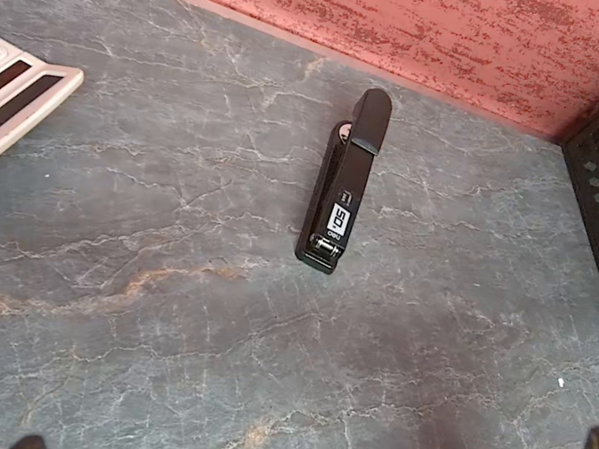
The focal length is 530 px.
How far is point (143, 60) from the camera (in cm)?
44.0
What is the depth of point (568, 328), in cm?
48.3
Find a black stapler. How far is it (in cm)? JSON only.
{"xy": [355, 143], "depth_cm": 42.2}
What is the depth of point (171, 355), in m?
0.32
